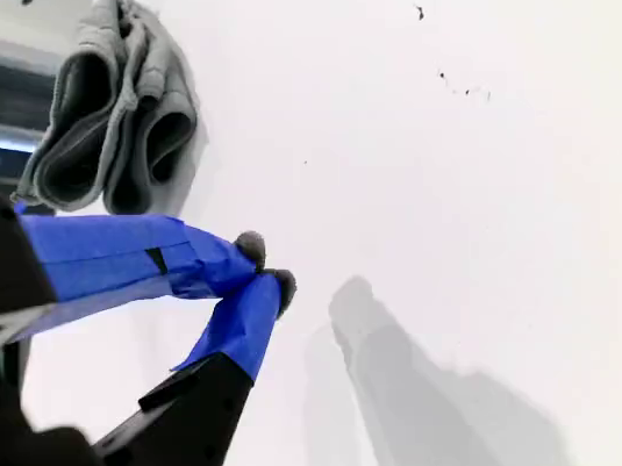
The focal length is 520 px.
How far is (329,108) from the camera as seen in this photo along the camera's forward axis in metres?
0.169

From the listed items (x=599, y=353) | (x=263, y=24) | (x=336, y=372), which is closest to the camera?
(x=599, y=353)

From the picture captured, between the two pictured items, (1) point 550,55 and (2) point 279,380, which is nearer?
(1) point 550,55

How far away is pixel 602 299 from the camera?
94mm

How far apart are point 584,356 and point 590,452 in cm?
1.7

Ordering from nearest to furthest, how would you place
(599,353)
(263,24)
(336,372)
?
(599,353) → (336,372) → (263,24)

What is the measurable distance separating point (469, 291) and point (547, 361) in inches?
0.88

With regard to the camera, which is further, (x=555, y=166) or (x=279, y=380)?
(x=279, y=380)

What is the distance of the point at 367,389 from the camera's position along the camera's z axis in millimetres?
142

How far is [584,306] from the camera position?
0.097 m

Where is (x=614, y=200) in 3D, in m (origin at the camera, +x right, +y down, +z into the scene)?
(0.054, -0.006, 0.094)

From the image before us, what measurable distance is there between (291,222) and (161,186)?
0.142 meters

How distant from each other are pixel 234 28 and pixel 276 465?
17.8 centimetres

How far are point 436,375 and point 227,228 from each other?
0.407 feet

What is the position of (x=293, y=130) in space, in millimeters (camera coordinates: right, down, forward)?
(-6, -36, 185)

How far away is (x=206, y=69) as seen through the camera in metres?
0.258

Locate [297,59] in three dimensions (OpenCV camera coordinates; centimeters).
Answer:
(-0.5, -6.2, 18.7)

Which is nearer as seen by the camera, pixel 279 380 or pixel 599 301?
pixel 599 301

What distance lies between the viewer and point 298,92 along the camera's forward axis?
185mm

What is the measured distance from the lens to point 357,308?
0.488 feet

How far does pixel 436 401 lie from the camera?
0.404 ft

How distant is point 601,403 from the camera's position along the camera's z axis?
0.093 meters
